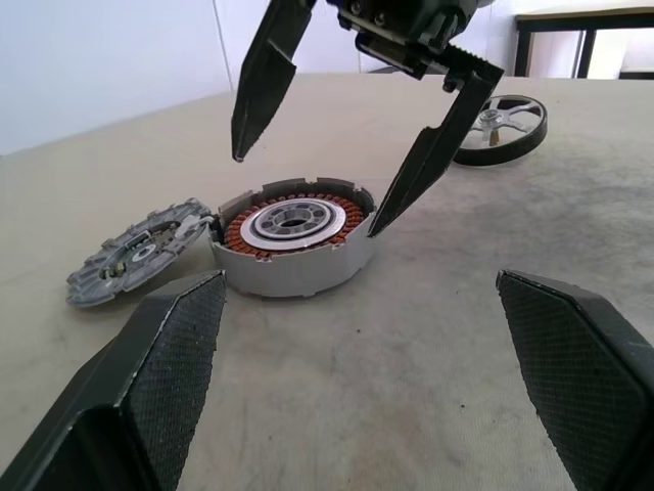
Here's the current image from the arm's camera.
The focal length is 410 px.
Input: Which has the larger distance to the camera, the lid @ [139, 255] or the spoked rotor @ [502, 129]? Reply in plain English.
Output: Checking the lid @ [139, 255] against the spoked rotor @ [502, 129], the farther from the camera turns out to be the spoked rotor.
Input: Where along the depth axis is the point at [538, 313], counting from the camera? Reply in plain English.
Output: The point at [538, 313] is at a depth of 85 mm.
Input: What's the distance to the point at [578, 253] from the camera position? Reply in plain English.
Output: The depth of the point at [578, 253] is 207 mm.
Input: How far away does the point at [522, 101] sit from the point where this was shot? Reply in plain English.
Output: Judging by eye, the point at [522, 101] is 314 mm from the camera.
